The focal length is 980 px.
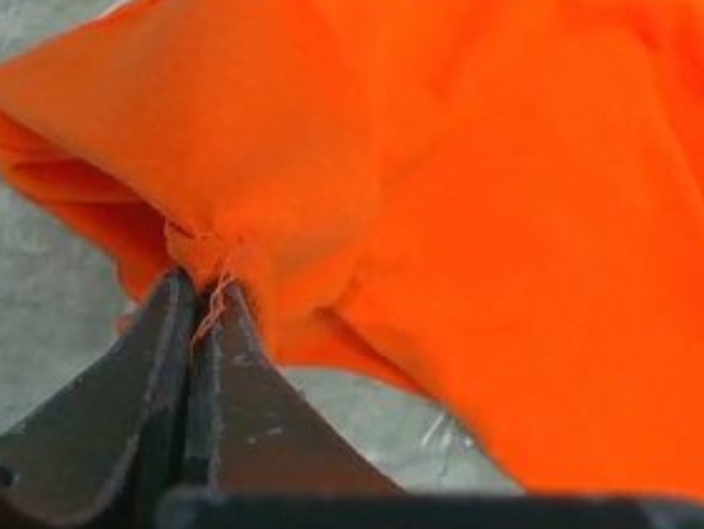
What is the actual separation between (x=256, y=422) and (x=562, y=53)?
13.55 inches

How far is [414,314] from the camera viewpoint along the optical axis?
387mm

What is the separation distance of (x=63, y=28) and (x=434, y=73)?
141 mm

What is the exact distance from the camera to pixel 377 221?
37.9cm

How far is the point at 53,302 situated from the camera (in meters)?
0.337

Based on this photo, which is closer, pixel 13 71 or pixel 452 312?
pixel 13 71

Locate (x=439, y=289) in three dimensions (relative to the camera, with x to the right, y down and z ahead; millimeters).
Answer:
(33, 9, 393)

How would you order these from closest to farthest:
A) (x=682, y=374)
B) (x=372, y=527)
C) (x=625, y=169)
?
(x=372, y=527) < (x=625, y=169) < (x=682, y=374)

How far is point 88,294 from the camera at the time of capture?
342 millimetres

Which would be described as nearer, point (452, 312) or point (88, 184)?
point (88, 184)

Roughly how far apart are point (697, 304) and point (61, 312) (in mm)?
282

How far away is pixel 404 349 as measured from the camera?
1.266ft

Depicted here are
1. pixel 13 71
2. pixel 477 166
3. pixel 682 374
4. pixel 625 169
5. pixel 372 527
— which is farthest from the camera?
pixel 682 374

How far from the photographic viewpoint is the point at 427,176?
0.386 m

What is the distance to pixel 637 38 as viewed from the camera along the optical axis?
42.1 centimetres

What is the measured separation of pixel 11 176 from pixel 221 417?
0.252 m

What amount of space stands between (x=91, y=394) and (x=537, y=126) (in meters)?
0.332

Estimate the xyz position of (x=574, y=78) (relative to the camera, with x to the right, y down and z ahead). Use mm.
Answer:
(91, -77, 410)

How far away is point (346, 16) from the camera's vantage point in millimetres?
363

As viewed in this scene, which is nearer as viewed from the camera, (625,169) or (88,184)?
(88,184)

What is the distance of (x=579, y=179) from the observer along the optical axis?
0.418 metres

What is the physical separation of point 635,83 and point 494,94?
0.235 ft

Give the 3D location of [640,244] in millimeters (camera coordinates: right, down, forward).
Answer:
(123, -10, 439)
